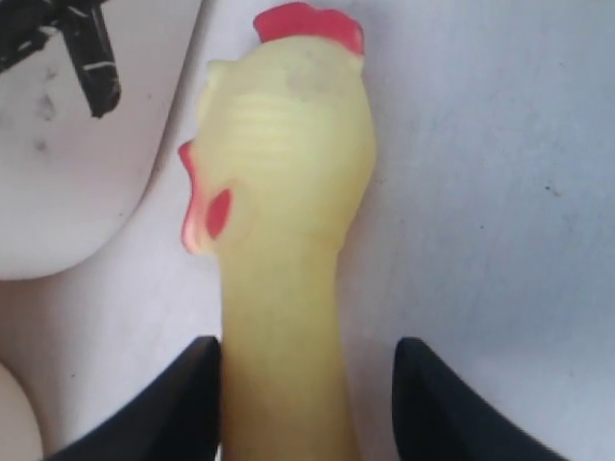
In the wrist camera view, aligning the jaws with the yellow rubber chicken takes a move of 1cm left and 5cm up.
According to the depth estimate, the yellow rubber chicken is 11cm from the camera.
